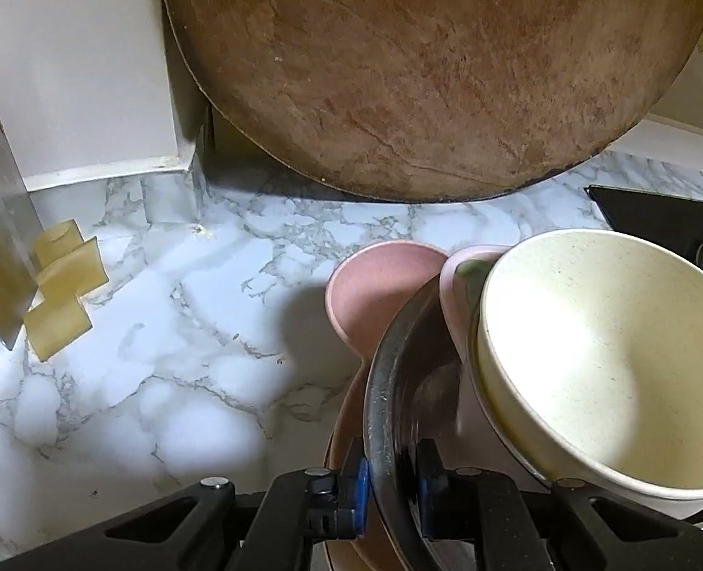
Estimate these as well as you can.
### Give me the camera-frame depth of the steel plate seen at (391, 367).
Looks like 143 millimetres.

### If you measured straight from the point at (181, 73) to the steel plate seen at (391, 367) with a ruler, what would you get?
I get 248 millimetres.

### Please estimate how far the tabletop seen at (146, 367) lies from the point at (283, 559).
Around 223 millimetres, point to point.

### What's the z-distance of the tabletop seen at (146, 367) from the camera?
About 257 millimetres from the camera.

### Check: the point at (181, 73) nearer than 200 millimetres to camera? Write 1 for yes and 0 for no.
0

